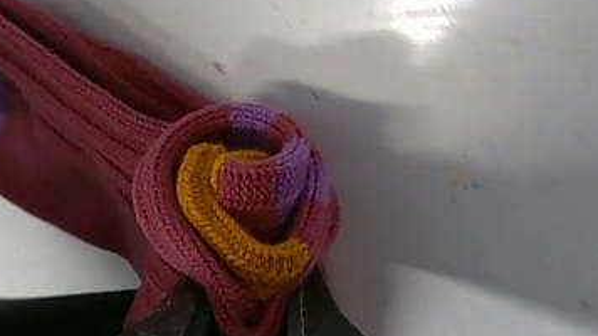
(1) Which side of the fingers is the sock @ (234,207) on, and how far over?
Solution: left 0.003 m
